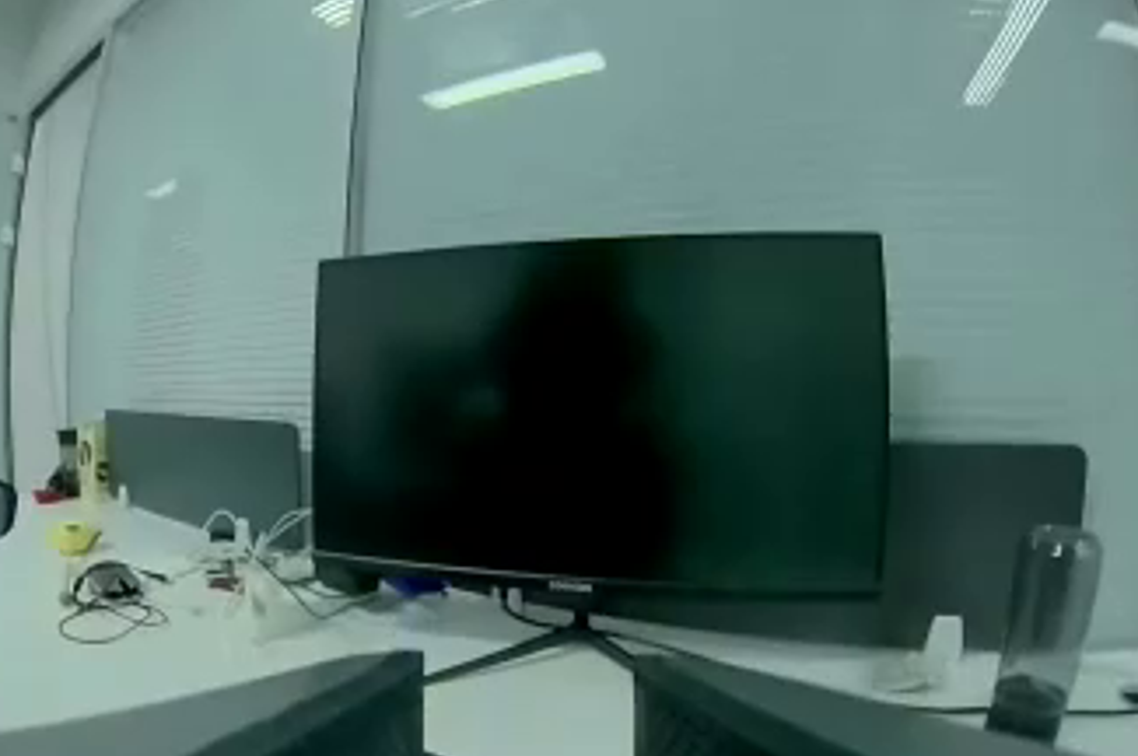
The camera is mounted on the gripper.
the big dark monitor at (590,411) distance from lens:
51.0 cm
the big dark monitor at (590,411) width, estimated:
33.7 cm
